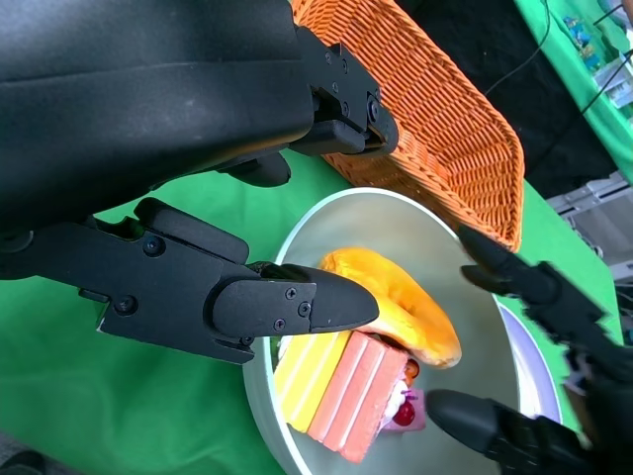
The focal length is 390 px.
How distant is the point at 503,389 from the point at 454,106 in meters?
0.31

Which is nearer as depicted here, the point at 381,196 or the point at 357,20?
the point at 381,196

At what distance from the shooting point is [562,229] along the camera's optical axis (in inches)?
25.08

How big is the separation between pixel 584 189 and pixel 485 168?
0.75m

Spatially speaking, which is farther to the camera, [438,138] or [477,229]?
[438,138]

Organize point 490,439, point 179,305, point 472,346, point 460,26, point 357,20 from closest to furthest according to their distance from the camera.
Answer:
point 179,305
point 490,439
point 472,346
point 357,20
point 460,26

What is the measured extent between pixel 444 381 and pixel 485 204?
0.20 meters

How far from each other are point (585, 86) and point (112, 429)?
3.420ft

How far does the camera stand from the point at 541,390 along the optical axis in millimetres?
412

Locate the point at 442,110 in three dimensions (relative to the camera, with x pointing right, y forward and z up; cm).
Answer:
(13.6, 44.2, 14.6)

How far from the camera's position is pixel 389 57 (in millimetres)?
420

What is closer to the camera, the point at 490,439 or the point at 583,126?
the point at 490,439

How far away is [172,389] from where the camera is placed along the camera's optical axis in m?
0.23

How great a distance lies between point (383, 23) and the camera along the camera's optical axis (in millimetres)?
403

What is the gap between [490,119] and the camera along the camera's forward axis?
0.44 metres

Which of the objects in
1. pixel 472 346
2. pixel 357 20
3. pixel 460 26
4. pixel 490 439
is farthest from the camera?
pixel 460 26

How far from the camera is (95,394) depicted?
210 mm

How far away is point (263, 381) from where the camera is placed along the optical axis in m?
0.18

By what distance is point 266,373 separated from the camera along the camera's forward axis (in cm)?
17.2

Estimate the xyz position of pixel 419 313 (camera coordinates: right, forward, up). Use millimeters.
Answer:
(62, 249, -48)

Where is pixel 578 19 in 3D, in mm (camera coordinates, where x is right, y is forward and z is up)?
(635, 955, 546)

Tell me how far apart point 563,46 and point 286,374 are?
0.96 metres

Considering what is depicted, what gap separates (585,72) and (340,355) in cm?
94.4
